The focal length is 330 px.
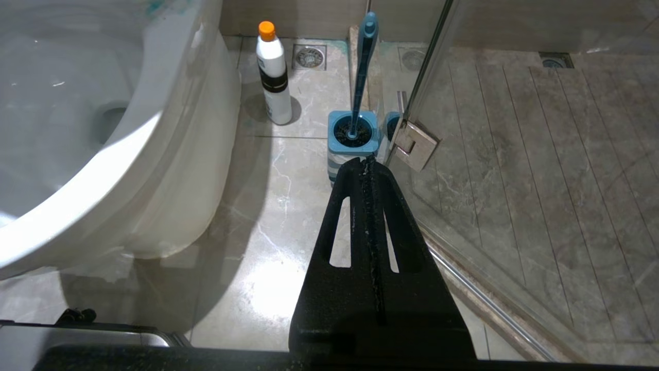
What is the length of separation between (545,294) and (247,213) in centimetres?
60.6

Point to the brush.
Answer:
[363, 67]

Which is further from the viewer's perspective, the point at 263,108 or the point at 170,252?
the point at 263,108

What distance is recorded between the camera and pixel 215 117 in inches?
27.29

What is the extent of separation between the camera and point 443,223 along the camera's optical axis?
2.006 feet

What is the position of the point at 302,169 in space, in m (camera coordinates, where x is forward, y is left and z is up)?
(0.793, 0.066, 0.043)

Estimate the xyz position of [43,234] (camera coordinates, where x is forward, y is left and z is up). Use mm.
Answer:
(312, 274, -45)

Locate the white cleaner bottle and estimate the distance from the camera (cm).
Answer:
(273,77), 69.2 cm

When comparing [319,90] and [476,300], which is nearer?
[476,300]

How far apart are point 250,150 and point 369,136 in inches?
12.31

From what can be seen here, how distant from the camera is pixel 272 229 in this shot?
28.55 inches

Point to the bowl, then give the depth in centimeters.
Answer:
(170,129), 41.1 centimeters

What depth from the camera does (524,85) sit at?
32.2 cm

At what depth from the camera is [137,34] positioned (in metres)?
0.509

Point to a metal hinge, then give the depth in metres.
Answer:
[415,147], 0.487 metres

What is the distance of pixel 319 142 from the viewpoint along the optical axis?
829mm

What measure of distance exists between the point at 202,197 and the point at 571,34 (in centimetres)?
60.2

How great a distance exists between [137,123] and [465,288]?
0.622 m

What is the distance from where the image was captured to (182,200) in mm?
555

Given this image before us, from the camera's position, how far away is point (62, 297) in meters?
0.648

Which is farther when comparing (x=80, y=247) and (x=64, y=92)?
(x=64, y=92)
